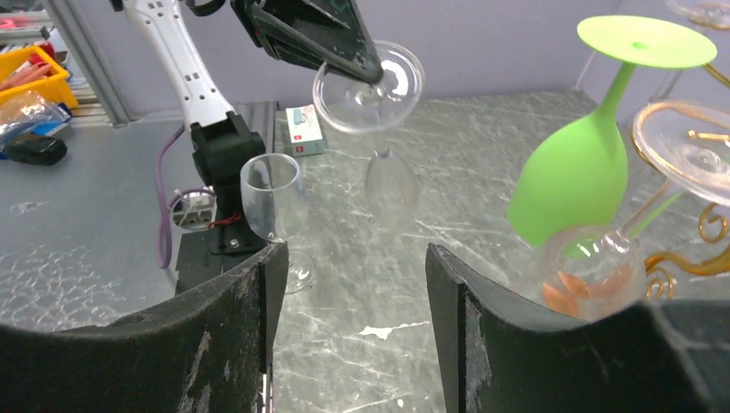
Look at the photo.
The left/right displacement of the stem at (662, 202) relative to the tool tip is 15.4 centimetres right.
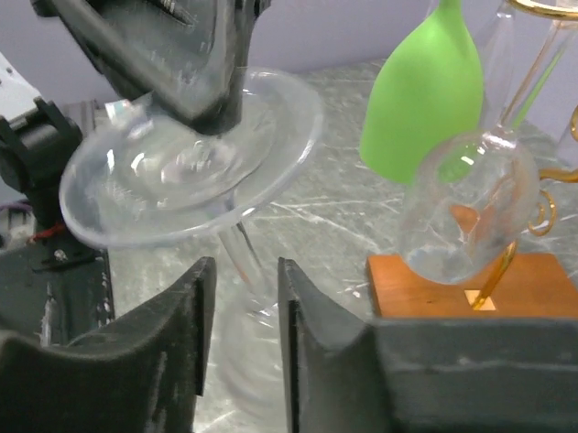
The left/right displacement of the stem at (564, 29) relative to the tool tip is 12.6 centimetres right.
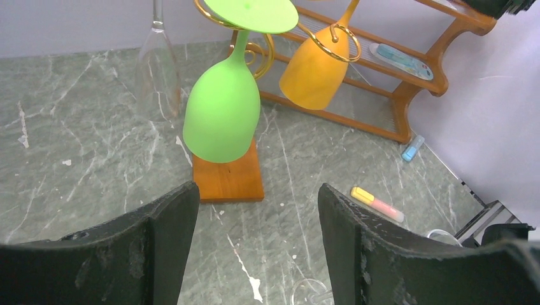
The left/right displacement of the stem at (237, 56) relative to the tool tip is 2.4 centimetres left.
